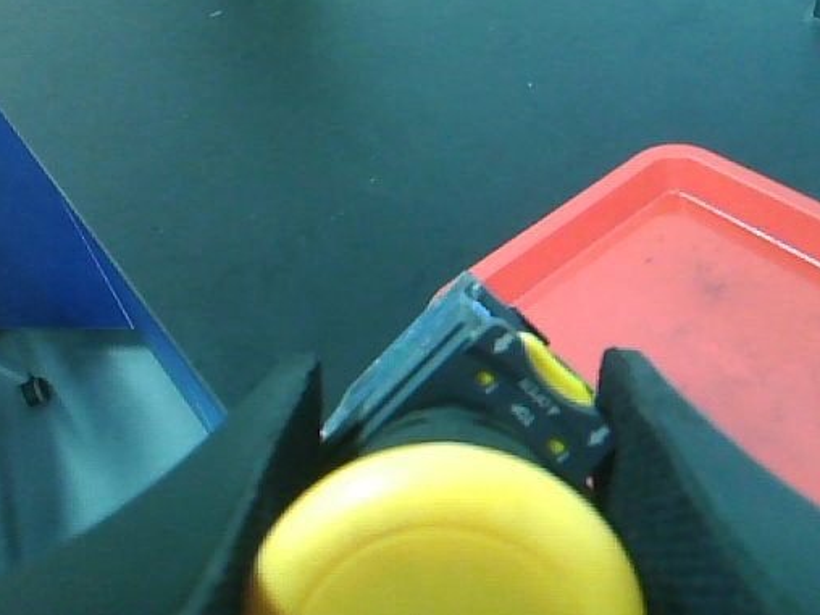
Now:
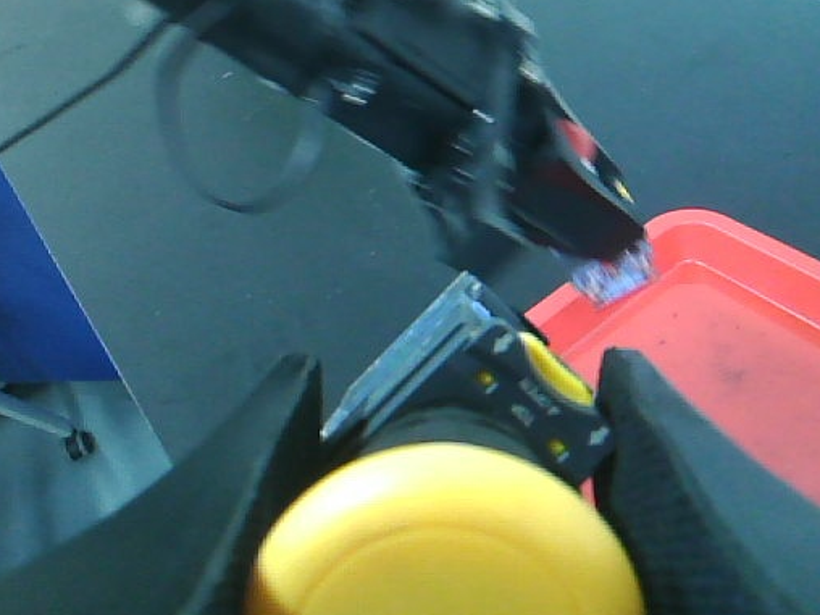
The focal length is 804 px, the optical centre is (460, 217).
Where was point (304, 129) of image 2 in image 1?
[298, 67]
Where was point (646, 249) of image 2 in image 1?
moved
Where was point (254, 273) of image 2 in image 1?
[257, 196]
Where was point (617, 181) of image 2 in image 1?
moved
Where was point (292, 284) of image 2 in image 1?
[296, 207]
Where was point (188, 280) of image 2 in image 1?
[191, 200]
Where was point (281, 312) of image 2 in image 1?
[287, 230]
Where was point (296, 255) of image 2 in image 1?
[298, 181]
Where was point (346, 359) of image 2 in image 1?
[352, 272]
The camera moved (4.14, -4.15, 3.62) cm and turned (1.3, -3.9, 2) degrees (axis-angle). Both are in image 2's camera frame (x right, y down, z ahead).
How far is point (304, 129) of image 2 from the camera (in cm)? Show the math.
Match in image 1: (298, 67)
Lens distortion: small
With the camera's turn undone = (298, 67) rotated by (-1.3, 3.9, -2) degrees = (350, 92)
Shift in x = 350 - 304 = 46 px
Pixels from centre = 350 - 460 = -110 px
Depth = (focal length × move right - pixels from centre × move ahead) / shift = (804 × 4.14 - (-110) × 3.62) / 46 = (3328.56 - (-398.2)) / 46 = 3726.76 / 46 = 81.0 cm
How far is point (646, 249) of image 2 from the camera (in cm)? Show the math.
Match in image 1: it moved, so can't triangulate
Depth ≈ 31.7 cm
